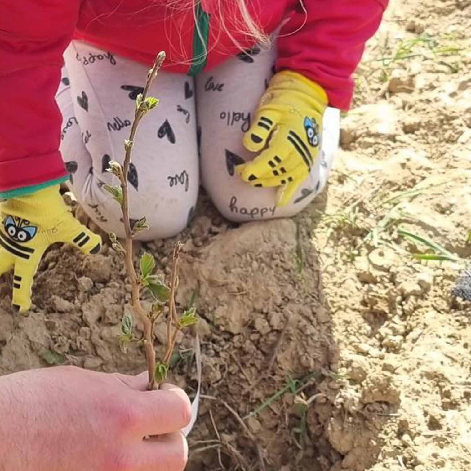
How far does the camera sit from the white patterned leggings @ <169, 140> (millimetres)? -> About 1178 millimetres from the camera.
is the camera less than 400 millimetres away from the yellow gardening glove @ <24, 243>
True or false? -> false
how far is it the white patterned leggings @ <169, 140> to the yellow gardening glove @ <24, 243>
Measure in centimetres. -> Around 18.5 centimetres, point to point.
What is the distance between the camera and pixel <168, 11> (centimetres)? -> Somewhere near 110.0 centimetres.
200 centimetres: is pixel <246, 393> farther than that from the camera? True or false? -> false
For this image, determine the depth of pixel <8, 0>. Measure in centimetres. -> Approximately 101.1 centimetres.
